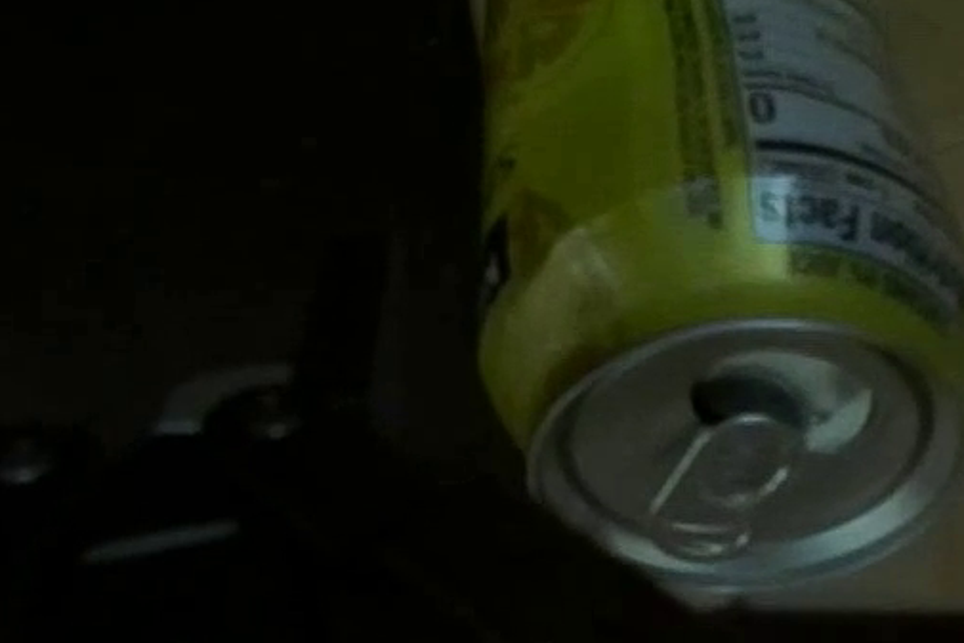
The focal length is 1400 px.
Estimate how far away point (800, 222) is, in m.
0.162
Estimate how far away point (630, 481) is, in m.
0.179
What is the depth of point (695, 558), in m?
0.185
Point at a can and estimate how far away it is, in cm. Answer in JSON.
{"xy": [730, 287], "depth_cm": 15.9}
